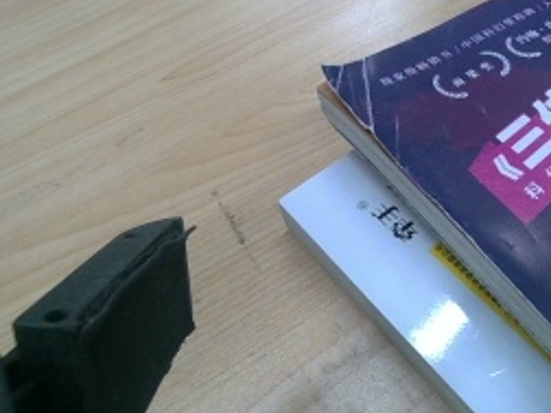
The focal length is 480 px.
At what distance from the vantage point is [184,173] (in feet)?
0.671

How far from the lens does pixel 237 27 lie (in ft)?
0.841

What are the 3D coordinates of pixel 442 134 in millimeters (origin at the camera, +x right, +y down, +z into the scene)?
(52, -22, 142)

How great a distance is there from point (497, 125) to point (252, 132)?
0.105 meters

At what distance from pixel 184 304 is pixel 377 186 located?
8.7cm

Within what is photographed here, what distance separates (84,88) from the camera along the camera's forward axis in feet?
0.828

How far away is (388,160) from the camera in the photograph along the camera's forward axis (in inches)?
5.55

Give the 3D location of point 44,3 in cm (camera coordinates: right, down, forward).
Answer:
(-13.8, -12.4, 31.0)

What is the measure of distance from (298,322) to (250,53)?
0.474 feet

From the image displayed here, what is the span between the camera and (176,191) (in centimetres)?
20.0

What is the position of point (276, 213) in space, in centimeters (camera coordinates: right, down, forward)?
(0.1, 0.2, 18.3)

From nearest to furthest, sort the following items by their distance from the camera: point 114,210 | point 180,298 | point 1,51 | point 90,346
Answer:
point 90,346
point 180,298
point 114,210
point 1,51

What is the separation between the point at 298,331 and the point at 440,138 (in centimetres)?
7.6

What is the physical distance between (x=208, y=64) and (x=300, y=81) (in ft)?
0.167

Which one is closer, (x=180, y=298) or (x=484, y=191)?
(x=180, y=298)

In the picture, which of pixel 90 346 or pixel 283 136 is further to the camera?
pixel 283 136

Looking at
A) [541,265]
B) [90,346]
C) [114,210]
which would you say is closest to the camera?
[90,346]

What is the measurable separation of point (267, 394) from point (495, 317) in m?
0.071

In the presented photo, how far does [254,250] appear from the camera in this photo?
17.6 cm

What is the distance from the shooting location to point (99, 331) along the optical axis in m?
0.066

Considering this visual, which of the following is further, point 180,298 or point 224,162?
point 224,162

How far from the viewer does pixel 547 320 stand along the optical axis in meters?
0.104

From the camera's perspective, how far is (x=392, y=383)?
138 millimetres
